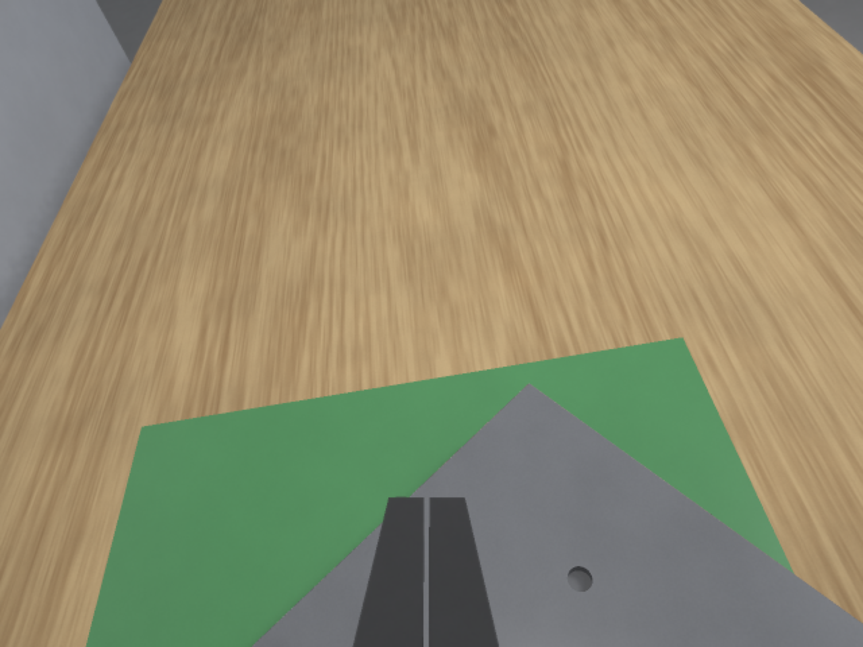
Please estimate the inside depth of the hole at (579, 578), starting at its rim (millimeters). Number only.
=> 5
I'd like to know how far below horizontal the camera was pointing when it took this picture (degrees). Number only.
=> 50
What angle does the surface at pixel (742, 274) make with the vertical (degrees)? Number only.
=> 90
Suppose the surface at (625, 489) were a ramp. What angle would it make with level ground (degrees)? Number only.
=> 0
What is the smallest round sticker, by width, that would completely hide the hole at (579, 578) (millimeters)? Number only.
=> 8
